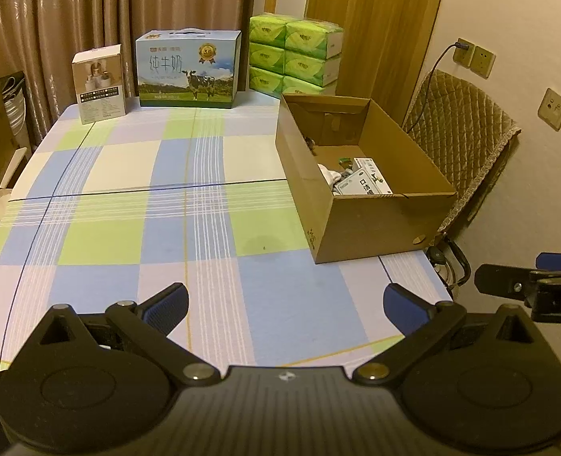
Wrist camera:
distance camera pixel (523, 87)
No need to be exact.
About 0.55 meters.
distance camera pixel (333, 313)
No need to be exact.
About 0.38 meters.
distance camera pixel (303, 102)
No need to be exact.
About 0.58 meters.
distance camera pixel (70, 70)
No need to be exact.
About 1.19 meters.
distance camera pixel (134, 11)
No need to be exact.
About 1.10 meters.
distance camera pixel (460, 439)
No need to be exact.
About 0.04 meters.
